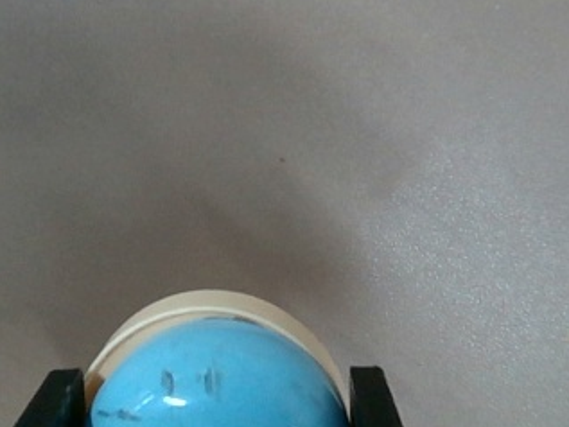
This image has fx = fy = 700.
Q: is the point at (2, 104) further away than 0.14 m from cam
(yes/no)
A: yes
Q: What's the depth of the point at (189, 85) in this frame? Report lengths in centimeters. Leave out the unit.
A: 19.9
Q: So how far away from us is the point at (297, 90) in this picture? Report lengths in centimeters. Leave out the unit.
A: 19.9
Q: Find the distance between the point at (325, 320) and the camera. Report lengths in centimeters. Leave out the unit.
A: 20.9
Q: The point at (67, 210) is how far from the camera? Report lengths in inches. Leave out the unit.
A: 8.0
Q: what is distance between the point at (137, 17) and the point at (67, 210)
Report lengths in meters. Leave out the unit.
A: 0.061
